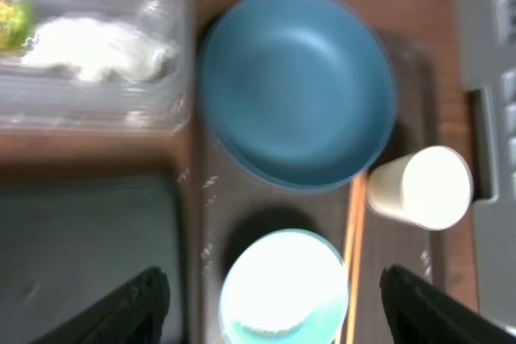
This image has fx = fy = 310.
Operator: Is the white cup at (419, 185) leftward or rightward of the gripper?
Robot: Pretty sure it's right.
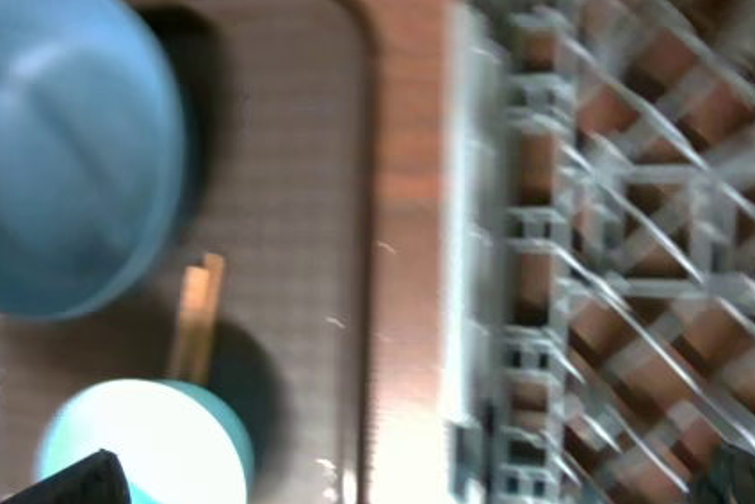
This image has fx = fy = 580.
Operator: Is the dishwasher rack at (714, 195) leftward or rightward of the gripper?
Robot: Pretty sure it's right.
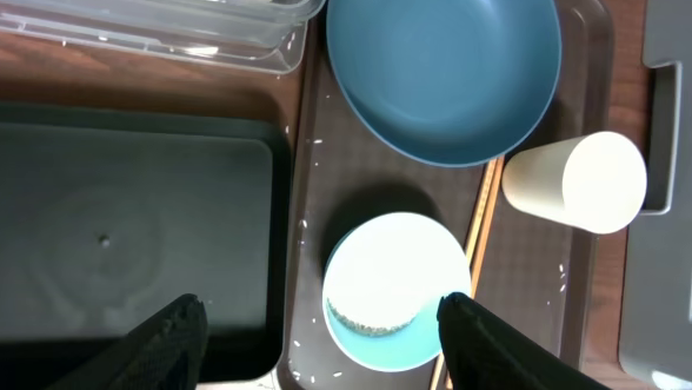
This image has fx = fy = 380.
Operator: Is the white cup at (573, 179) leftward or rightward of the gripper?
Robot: Pretty sure it's right.
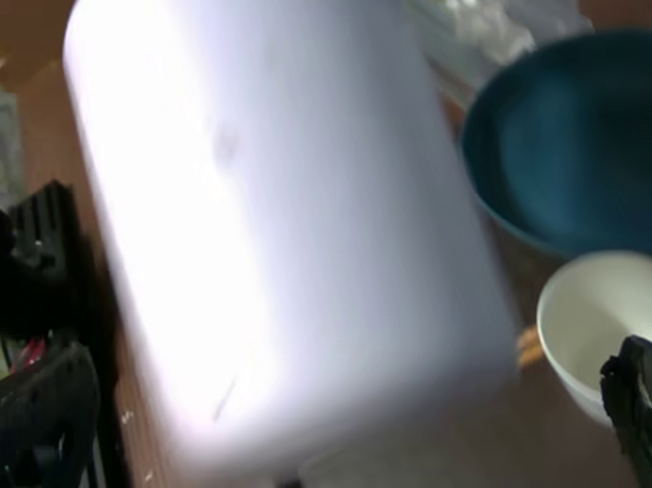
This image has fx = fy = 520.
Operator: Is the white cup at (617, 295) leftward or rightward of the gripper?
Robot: Pretty sure it's right.
